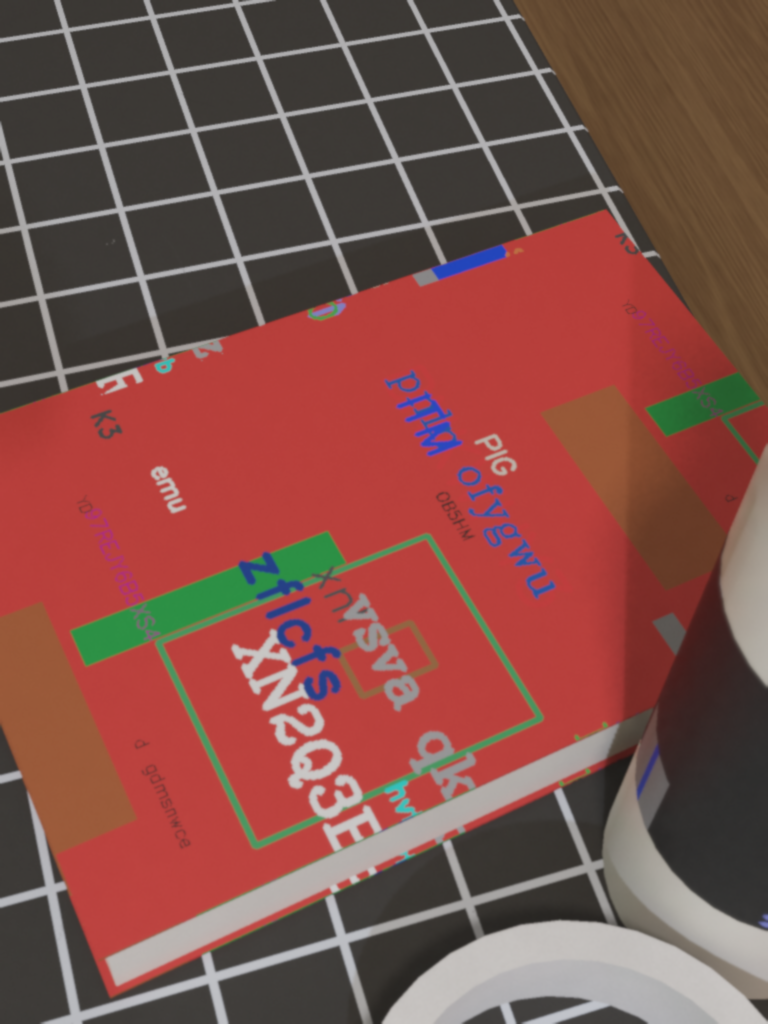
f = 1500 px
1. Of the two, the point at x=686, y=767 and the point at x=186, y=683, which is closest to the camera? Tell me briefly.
The point at x=686, y=767 is the nearer one.
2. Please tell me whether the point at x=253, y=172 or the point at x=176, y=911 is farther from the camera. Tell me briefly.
The point at x=253, y=172 is more distant.
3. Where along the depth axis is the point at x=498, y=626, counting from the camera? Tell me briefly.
About 34.4 cm from the camera.
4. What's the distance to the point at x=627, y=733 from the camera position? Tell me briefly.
Around 34.5 cm.
